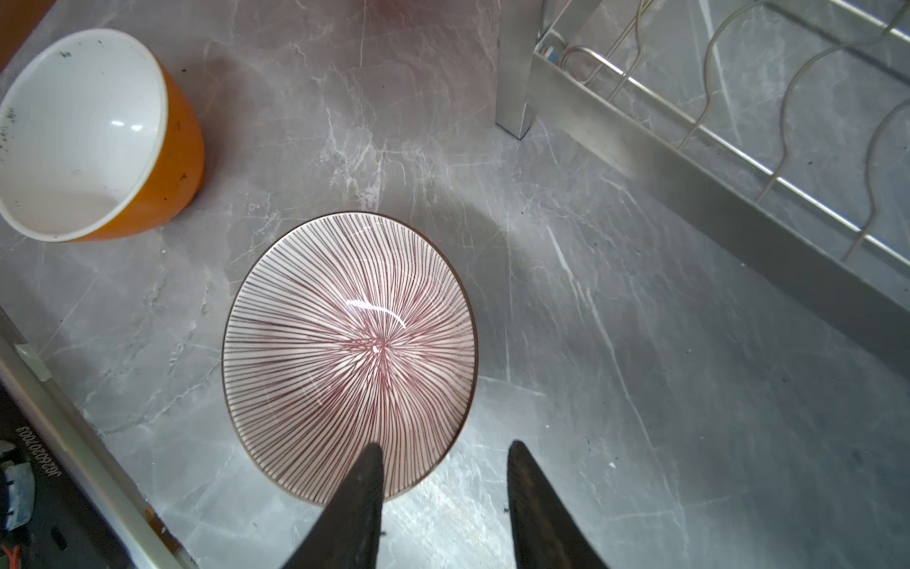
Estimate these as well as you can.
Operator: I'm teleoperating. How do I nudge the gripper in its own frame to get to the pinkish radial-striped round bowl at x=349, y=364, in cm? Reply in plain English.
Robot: Using the gripper's own axes, the move from the fingertips to the pinkish radial-striped round bowl at x=349, y=364 is 6 cm left, 3 cm down and 8 cm forward.
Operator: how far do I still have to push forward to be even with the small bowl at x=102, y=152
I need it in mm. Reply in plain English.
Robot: Depth-wise, along the approach, the small bowl at x=102, y=152 lies in front of the fingers by 165 mm.
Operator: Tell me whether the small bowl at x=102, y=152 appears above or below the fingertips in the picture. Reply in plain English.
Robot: The small bowl at x=102, y=152 appears above the fingertips in the picture.
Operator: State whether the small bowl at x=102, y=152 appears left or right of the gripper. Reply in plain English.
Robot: To center on the small bowl at x=102, y=152, the arm must translate left.
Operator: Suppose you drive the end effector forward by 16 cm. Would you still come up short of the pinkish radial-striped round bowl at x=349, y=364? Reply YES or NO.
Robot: NO.
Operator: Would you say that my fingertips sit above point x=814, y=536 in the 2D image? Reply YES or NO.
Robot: YES.
